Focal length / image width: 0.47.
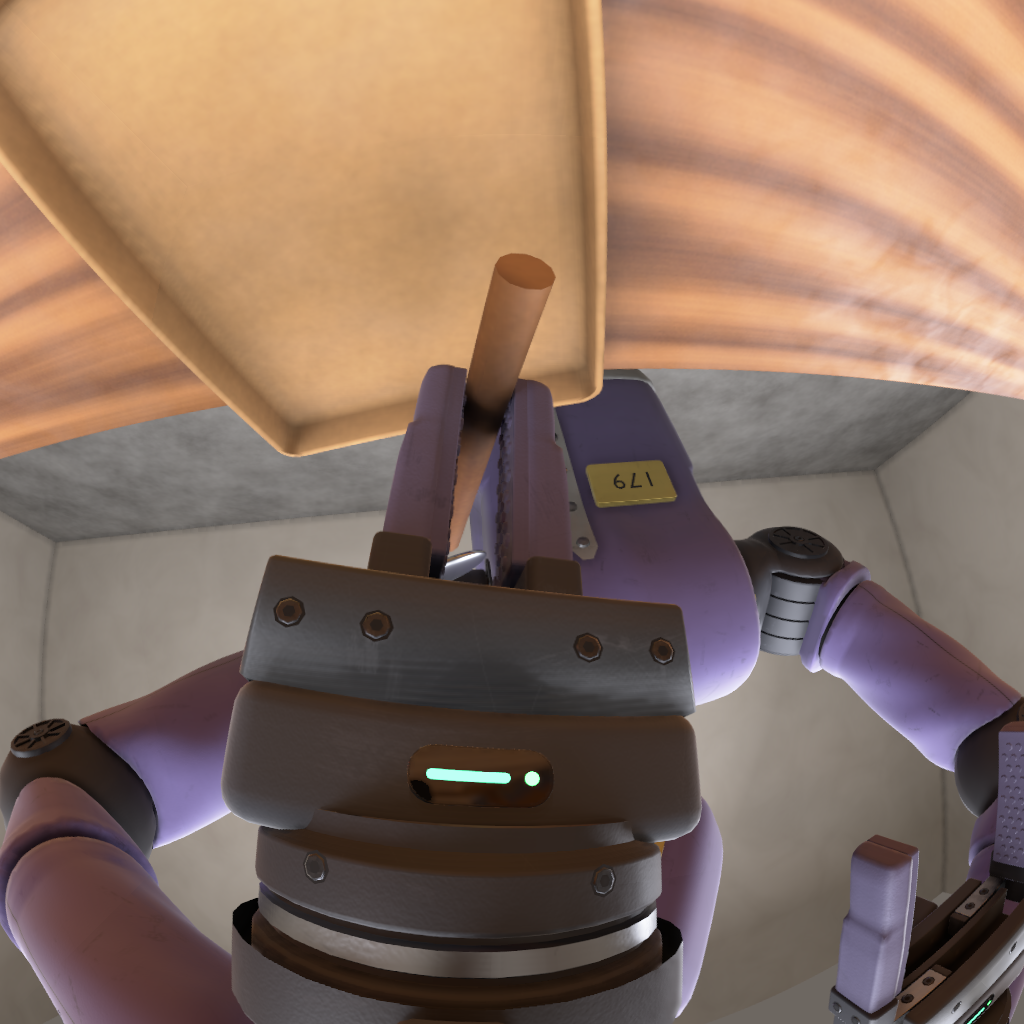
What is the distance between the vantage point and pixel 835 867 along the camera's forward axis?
65.08 inches

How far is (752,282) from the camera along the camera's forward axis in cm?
17.9

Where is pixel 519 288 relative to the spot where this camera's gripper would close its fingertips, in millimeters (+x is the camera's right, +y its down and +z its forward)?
(9, -10, -44)

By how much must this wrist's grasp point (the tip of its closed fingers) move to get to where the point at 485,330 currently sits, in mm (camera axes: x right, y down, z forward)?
(2, -7, -31)

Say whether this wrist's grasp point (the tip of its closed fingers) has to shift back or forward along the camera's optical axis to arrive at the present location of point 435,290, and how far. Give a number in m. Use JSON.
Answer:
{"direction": "forward", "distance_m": 0.042}

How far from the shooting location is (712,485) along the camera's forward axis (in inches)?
96.98

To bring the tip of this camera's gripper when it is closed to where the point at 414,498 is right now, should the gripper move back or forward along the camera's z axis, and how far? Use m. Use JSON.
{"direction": "back", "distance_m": 0.036}

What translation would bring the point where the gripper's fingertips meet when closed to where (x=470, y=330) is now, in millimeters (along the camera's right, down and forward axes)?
(-10, -45, 65)

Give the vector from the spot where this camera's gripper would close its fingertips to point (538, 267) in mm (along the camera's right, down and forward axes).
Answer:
(12, -17, -40)

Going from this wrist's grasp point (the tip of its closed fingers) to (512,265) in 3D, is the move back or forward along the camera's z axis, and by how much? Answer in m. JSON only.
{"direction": "back", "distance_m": 0.042}

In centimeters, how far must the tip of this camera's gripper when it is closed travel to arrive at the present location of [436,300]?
7.3

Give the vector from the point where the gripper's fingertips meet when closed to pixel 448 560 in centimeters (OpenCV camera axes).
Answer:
(-2.2, 5.3, 9.1)

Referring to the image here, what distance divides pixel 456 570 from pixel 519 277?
161 mm

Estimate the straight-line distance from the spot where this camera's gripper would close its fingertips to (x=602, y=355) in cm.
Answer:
8.0

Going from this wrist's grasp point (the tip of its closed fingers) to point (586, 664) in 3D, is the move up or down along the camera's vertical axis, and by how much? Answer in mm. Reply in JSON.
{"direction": "down", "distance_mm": 54}

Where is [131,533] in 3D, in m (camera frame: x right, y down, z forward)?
(-2.171, 0.123, 2.146)

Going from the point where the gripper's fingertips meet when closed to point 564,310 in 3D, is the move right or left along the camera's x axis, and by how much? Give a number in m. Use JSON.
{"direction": "right", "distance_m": 0.029}

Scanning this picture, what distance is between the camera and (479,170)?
0.402 feet
